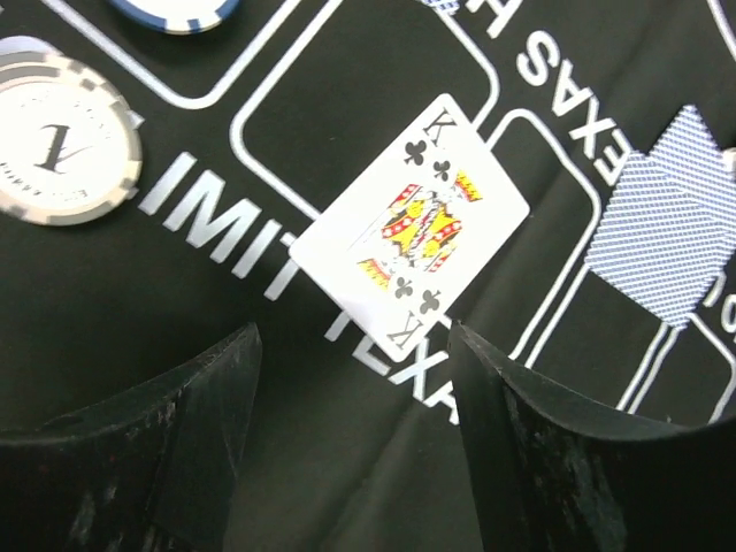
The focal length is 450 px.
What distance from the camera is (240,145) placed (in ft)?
0.477

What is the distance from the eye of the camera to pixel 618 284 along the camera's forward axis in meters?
0.223

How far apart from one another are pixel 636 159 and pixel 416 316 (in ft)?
0.459

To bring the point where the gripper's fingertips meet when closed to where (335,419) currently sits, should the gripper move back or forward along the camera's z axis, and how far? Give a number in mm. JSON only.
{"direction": "forward", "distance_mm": 20}

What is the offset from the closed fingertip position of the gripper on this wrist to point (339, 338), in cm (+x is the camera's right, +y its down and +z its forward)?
(-0.5, 0.2, 1.7)

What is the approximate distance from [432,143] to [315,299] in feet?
0.245

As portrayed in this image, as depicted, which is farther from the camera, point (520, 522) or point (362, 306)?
point (362, 306)

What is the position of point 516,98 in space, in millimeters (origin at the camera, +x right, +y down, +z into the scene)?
(61, -75, 187)

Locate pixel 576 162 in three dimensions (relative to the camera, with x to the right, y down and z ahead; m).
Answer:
(0.093, -0.053, 0.204)

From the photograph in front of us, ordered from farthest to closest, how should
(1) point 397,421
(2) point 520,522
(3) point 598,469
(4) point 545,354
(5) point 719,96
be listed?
(5) point 719,96 → (4) point 545,354 → (1) point 397,421 → (2) point 520,522 → (3) point 598,469

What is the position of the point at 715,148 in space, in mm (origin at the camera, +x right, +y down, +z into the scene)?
(186, -70, 240)

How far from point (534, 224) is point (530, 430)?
0.453ft

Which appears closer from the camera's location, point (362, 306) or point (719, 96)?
point (362, 306)

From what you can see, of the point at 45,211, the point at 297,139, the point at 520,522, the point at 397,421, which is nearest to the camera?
the point at 520,522

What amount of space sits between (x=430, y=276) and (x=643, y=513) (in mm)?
131

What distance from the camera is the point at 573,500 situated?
0.199ft

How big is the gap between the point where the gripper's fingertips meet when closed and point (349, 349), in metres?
0.020

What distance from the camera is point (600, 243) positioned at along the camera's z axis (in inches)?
8.46

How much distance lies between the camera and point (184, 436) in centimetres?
9.0

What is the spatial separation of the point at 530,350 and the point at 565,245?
0.050 m

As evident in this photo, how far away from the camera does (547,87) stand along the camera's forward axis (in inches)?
7.59

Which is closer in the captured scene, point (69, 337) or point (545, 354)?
point (69, 337)

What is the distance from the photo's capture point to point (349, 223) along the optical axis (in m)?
0.163

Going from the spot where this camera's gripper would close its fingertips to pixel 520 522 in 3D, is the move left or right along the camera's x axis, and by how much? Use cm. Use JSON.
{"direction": "right", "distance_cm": 3.3}

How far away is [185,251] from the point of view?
0.467ft

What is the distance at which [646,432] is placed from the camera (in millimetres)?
64

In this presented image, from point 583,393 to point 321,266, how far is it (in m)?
0.149
